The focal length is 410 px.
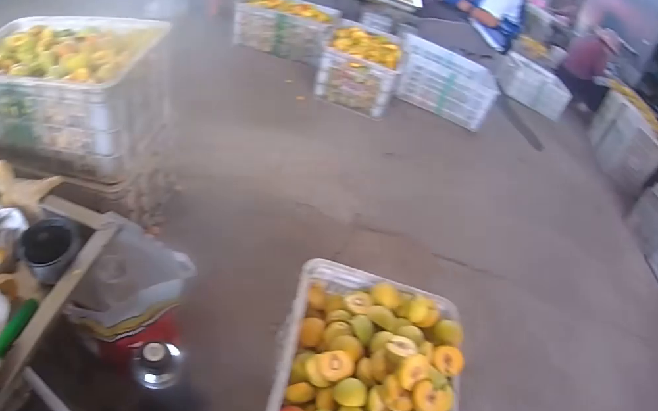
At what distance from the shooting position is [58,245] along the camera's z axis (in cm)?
49.2

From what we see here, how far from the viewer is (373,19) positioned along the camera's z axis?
2637 mm

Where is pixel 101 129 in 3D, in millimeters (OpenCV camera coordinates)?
(-464, -177, 746)

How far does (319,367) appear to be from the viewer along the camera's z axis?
66.8cm

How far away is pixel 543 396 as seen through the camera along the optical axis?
148.1 centimetres

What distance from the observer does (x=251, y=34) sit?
2.05 metres

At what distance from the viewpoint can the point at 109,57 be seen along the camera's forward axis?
31.46 inches

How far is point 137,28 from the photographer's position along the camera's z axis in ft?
2.94

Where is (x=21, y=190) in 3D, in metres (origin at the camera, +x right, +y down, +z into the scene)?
(-0.520, -0.048, 0.552)

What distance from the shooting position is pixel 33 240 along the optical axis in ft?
1.58

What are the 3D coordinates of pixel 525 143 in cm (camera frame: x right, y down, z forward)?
(111.6, -38.2, 207.0)

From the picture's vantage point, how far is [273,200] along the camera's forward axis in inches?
58.21
